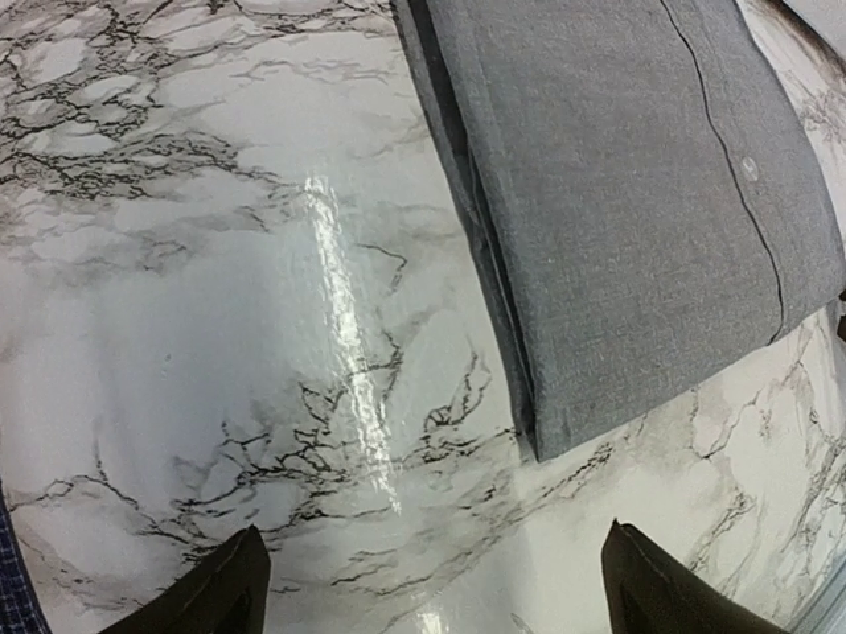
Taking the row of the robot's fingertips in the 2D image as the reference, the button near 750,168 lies above it.
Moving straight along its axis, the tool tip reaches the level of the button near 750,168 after 4.5 inches.
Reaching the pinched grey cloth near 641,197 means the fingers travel 2.8 inches to the right, 2.7 inches up and 3.3 inches forward.
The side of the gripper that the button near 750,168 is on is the right.
